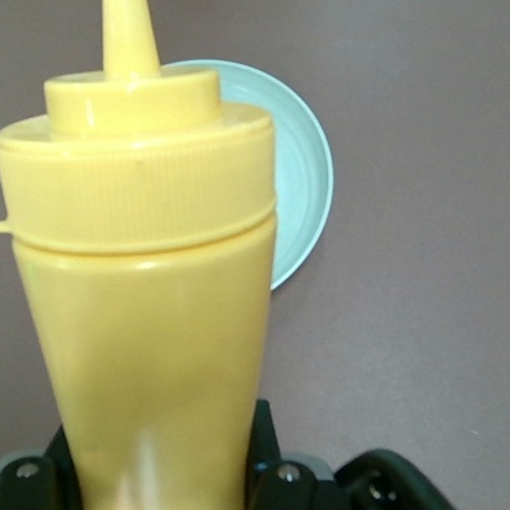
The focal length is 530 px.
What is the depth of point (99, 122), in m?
0.085
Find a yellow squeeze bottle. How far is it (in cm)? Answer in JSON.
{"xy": [140, 186], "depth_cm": 8.1}
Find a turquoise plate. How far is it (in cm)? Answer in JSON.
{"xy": [304, 162], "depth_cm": 37.8}
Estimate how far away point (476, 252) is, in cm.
35.1
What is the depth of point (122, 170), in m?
0.080
